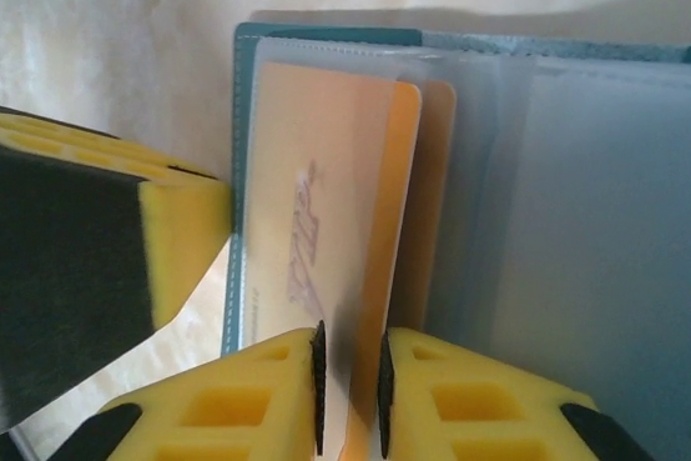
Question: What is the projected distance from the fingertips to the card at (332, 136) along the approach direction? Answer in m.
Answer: Looking down the gripper's axis, the fingertips are behind the card at (332, 136) by 0.026 metres.

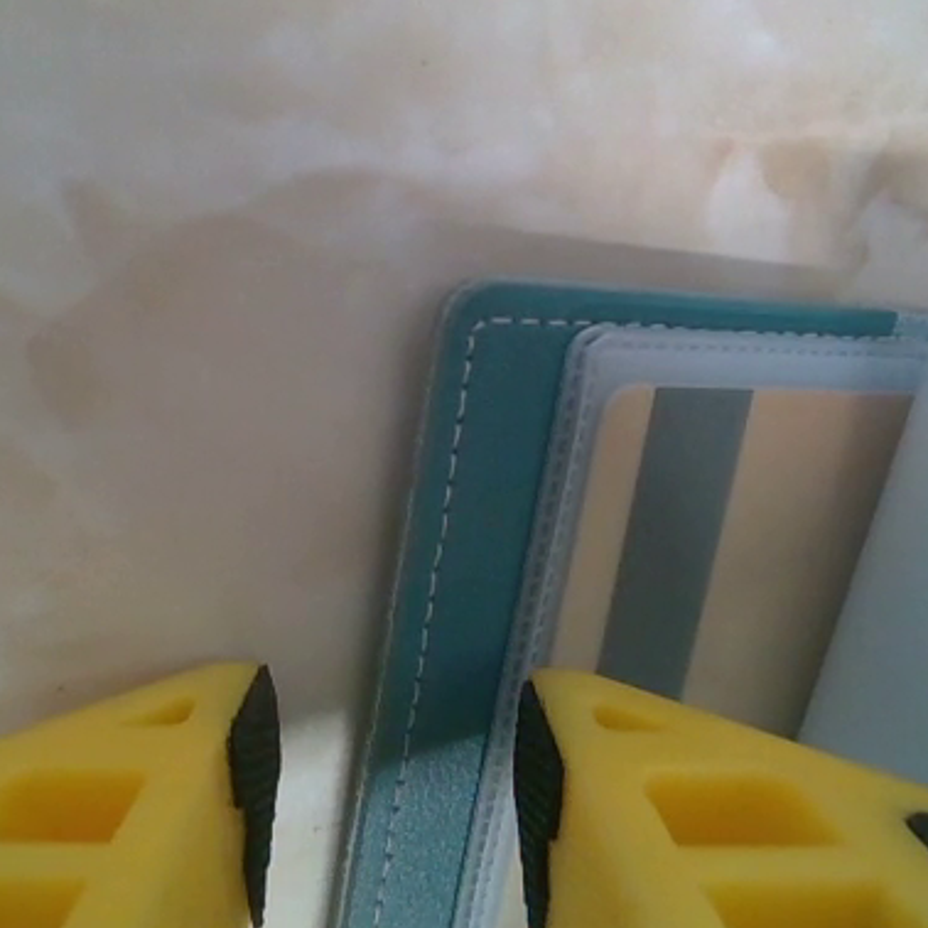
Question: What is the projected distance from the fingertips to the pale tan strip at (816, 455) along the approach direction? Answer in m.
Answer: Looking down the gripper's axis, the fingertips are behind the pale tan strip at (816, 455) by 0.021 metres.

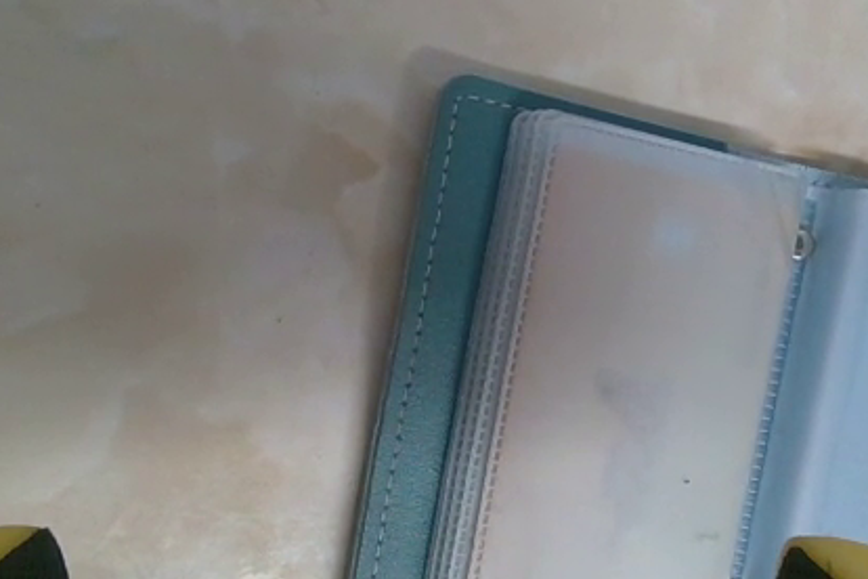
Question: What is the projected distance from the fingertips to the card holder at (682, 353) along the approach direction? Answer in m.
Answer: Looking down the gripper's axis, the fingertips are behind the card holder at (682, 353) by 0.054 metres.

